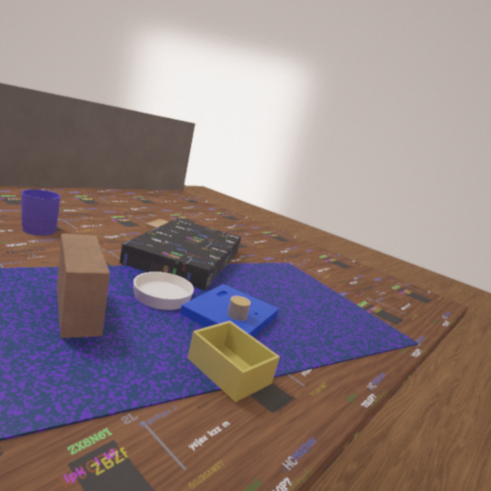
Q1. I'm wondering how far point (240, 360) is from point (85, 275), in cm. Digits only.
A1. 20.9

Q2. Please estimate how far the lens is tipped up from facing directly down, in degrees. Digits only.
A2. 73

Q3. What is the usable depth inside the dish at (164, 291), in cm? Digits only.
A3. 1.4

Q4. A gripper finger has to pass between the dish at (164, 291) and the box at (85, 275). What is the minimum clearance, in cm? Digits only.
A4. 5.8

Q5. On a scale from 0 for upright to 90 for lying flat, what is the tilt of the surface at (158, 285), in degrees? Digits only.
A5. 89

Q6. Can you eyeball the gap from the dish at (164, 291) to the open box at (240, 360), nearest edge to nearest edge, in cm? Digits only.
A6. 9.8

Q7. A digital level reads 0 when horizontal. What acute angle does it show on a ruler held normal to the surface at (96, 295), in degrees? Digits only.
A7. 0

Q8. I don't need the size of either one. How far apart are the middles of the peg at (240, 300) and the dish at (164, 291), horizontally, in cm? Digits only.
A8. 12.3

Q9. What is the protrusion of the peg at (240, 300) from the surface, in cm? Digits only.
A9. 2.4

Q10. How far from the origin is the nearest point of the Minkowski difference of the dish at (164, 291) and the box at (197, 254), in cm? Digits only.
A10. 1.8

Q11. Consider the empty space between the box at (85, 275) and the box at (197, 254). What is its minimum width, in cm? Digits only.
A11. 11.3

